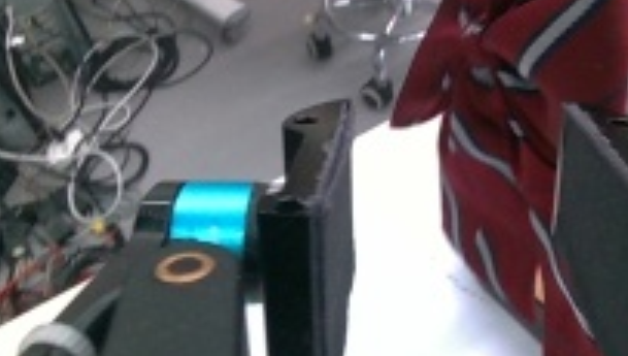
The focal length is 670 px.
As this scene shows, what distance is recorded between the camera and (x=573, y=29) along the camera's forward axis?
126 mm

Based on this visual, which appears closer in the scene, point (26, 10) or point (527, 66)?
point (527, 66)

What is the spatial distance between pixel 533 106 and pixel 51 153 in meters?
1.32

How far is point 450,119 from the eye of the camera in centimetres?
20.4

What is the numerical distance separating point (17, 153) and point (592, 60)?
1386 millimetres

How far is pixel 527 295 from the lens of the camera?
0.715 feet

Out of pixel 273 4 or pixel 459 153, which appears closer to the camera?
pixel 459 153

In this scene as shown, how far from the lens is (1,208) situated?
1.30 meters

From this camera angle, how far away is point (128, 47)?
1573mm

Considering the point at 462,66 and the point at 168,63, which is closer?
the point at 462,66

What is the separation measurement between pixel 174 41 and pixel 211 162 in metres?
0.42

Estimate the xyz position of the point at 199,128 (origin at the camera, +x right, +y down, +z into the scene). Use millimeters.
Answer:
(-225, -102, 1371)

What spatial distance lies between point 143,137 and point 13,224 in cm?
27.7

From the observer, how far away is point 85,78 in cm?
150.5

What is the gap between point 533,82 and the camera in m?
0.14

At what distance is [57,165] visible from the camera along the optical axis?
1.34 m

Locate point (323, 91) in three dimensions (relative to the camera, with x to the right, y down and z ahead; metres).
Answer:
(0.021, -0.179, 1.377)

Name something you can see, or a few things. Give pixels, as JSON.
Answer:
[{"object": "tie", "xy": [533, 66]}]
